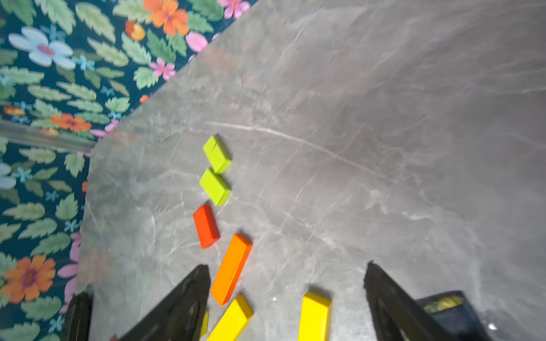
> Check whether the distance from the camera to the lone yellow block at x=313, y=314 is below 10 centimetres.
No.
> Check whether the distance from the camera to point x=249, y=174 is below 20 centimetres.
No.
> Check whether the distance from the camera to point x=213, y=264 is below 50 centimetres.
Yes.
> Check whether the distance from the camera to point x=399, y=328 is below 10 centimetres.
Yes.
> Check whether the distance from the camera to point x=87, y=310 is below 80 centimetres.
Yes.
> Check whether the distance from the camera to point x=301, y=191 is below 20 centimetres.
No.
